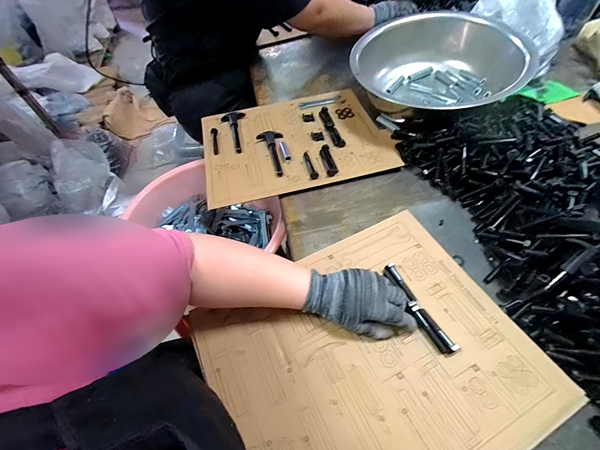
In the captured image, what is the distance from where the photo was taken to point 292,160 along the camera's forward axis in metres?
0.57

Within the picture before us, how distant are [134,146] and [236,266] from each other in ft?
5.85

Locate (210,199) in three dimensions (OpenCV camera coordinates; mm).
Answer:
(-168, -47, 530)

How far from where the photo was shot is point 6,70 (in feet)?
3.79

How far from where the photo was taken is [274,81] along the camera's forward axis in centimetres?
80.9

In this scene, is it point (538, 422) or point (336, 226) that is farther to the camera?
point (336, 226)

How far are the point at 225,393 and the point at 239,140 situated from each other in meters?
0.48

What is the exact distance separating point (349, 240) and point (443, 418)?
0.815ft

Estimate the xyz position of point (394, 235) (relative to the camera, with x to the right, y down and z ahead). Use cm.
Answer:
(15.3, 1.6, 45.6)

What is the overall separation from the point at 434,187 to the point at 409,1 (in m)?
0.72

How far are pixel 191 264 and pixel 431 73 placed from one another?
29.53 inches

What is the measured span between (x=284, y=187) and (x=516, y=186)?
37.6 cm

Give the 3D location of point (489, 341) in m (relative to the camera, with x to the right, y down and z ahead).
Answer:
(0.240, 0.148, 0.357)

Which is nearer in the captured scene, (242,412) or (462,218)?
(242,412)

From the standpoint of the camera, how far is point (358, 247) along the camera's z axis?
1.463 feet

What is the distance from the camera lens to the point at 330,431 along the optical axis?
0.31 m

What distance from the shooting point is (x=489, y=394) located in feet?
1.06

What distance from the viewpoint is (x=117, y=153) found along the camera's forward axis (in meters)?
1.65

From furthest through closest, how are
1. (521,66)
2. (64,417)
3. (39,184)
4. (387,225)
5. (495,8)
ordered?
(39,184) > (495,8) > (521,66) > (387,225) > (64,417)

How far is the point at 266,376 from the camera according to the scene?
34.4 centimetres

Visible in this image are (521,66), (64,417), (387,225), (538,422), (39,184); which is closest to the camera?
(64,417)

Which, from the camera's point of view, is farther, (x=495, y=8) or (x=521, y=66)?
(x=495, y=8)

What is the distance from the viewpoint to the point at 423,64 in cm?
71.2
